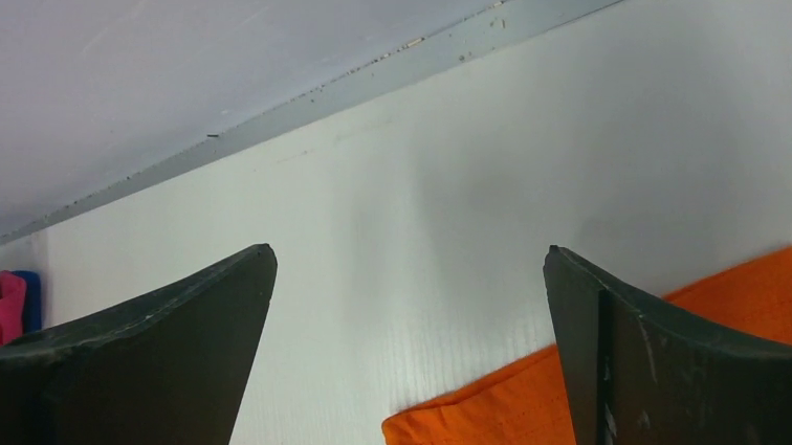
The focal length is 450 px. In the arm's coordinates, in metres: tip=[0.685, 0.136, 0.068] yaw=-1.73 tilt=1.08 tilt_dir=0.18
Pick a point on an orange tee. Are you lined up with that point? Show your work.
Orange tee: at (505, 417)
Spot straight below the gripper: (461, 255)
Error right in the picture ≈ 0.016 m
Error up in the picture ≈ -0.061 m
Picture right, in the arm's axes = (cos(yaw), sin(yaw)) = (cos(-1.73), sin(-1.73)) = (-0.159, -0.987)
Picture up, in the arm's axes = (-sin(yaw), cos(yaw)) = (0.987, -0.159)
Move = error right × picture right + error up × picture up = 0.016 × (-0.159, -0.987) + (-0.061) × (0.987, -0.159) = (-0.063, -0.006) m
Goal = tip + move = (0.685, 0.136) + (-0.063, -0.006) = (0.622, 0.130) m
Length of the move = √((-0.063)² + (-0.006)²) = 0.063 m
Lined up (within 0.02 m)? 0.063 ≥ 0.02, so no
